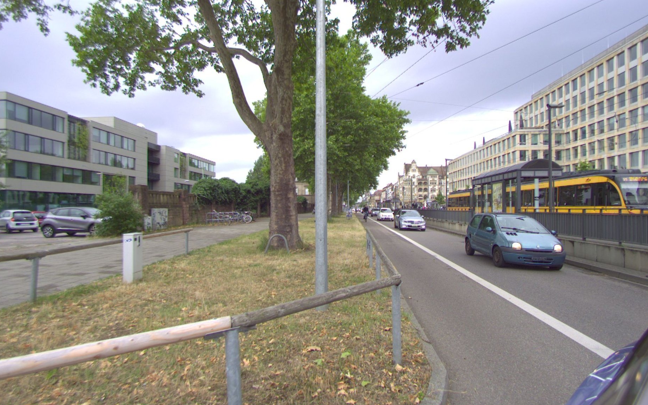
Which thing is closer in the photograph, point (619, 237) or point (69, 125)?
point (619, 237)

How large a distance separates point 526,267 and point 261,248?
24.1 feet

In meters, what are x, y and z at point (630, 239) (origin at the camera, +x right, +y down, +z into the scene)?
(7.80, 0.90, 9.01)

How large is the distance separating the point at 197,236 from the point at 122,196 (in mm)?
4383

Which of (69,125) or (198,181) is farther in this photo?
(69,125)

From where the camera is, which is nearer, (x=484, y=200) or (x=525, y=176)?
(x=525, y=176)

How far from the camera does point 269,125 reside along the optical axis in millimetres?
10553

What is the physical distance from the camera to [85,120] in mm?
60280

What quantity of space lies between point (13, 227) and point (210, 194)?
1272 centimetres

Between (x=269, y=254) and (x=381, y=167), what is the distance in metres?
52.3

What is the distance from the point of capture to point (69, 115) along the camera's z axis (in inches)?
2247

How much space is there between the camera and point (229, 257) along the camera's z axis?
9.47 m

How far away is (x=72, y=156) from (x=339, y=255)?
6349cm

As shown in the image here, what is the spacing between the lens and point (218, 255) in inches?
386

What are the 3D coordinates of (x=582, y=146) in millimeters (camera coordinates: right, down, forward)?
(56867, -11931, 77755)

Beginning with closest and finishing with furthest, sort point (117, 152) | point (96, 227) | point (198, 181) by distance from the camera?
point (96, 227), point (198, 181), point (117, 152)

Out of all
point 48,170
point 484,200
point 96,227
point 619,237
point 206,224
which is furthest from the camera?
point 48,170

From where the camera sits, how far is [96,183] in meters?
62.8

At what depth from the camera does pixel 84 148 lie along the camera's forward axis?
60.0m

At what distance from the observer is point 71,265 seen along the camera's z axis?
8.58m

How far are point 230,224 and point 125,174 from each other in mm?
55694

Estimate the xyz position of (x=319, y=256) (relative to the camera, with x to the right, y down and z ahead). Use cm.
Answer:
(-13, 144, 971)

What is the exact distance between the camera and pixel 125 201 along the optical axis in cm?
1639
